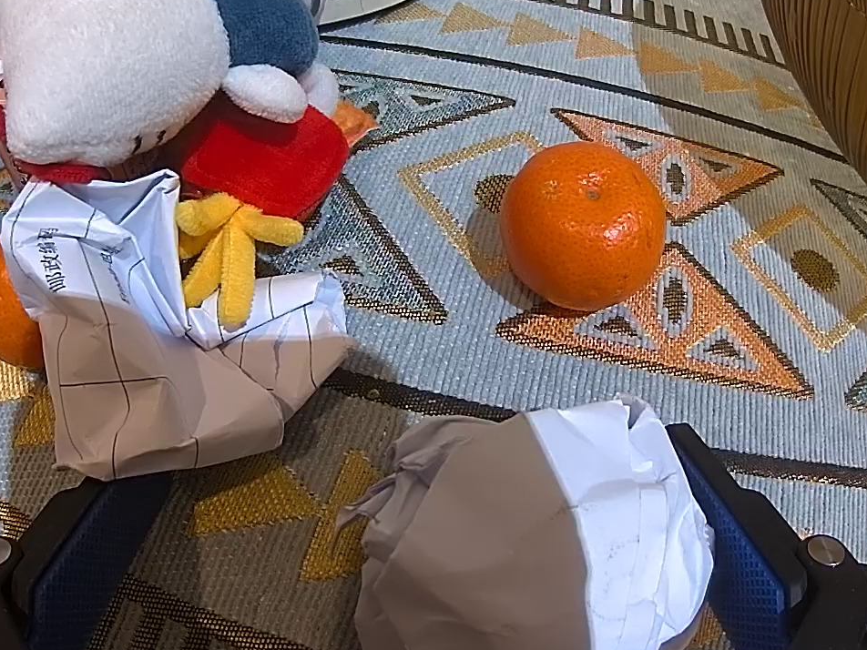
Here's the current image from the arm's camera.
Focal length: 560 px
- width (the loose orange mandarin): 39mm.
